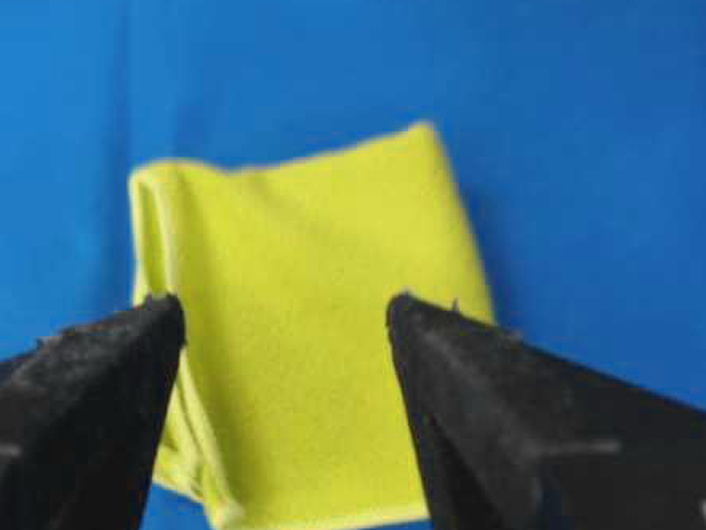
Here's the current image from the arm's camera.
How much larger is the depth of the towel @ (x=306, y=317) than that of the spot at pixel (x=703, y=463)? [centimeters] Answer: 29.9 cm.
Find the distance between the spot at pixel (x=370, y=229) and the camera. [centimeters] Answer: 40.0 cm.
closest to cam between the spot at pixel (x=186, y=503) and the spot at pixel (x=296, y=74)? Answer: The spot at pixel (x=186, y=503).
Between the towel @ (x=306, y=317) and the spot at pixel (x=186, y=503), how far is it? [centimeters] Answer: 8.0 cm.
